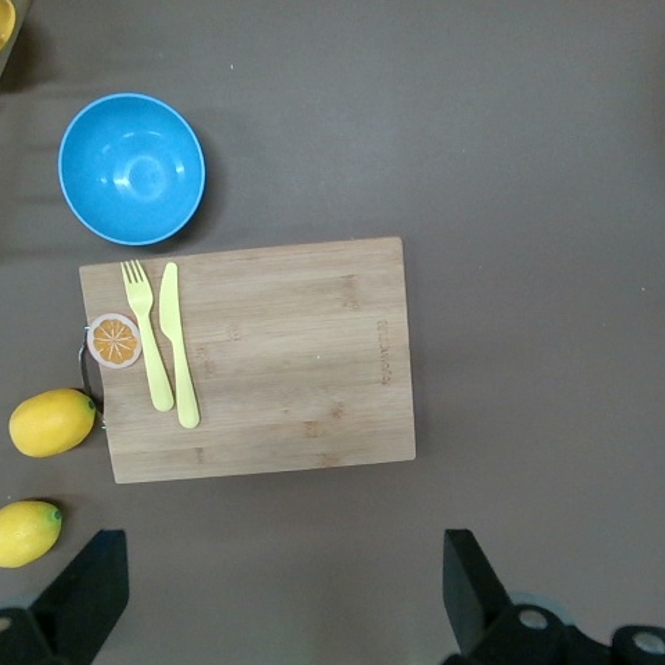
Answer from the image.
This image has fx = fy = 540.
Prompt: Along the tool's pointing axis, how far past the tip is the board located at [275, 360] in centimetres? Number only.
Response: 40.0

Prompt: In the wrist view, how should the gripper be shifted to sit in line with the board located at [275, 360] in centimetres?
Response: 3.8 to the left / 0.4 up

